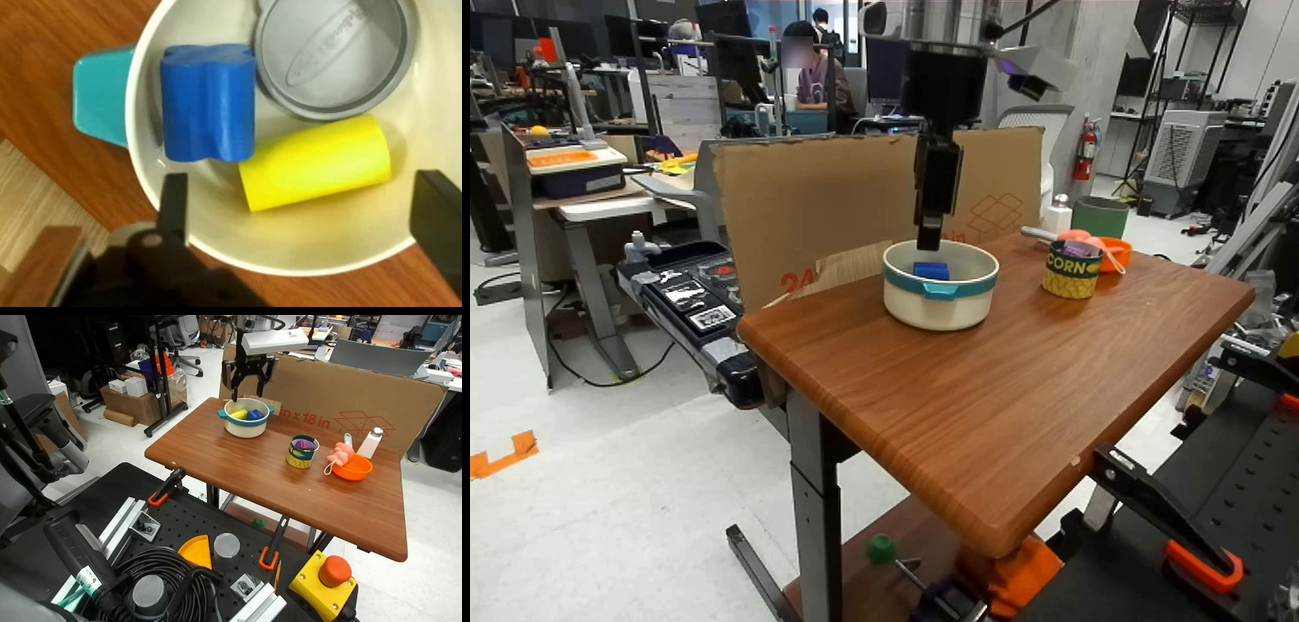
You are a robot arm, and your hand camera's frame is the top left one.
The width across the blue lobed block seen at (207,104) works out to 4 cm.
